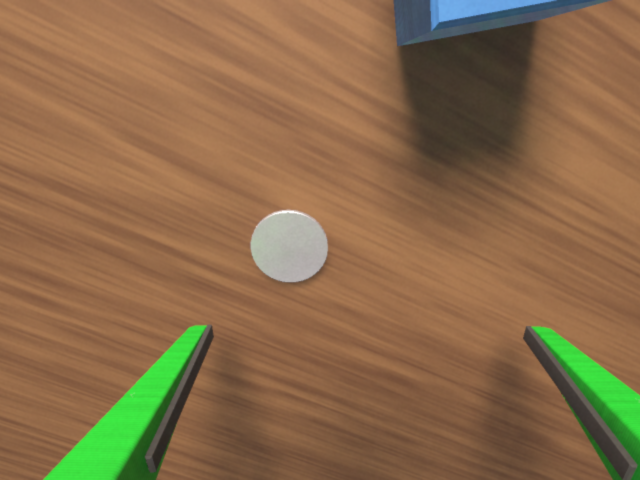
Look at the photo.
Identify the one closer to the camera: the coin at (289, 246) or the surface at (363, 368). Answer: the coin at (289, 246)
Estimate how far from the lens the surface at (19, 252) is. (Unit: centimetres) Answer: 12.1 centimetres
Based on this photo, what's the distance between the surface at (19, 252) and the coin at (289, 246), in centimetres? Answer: 8.6 centimetres
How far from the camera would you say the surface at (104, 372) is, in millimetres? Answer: 139 millimetres
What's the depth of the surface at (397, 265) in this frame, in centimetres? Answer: 12.2 centimetres
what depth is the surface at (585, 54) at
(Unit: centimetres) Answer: 9.9 centimetres
